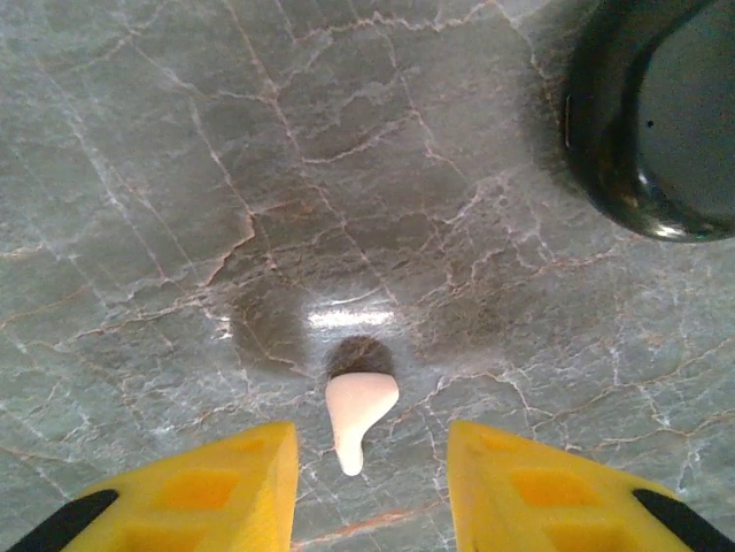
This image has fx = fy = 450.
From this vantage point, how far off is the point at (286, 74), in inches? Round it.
3 in

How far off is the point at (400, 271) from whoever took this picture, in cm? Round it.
10 cm

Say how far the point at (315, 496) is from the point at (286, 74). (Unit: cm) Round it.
11 cm

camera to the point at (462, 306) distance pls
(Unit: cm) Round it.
10 cm

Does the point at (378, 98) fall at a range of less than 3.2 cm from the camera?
No

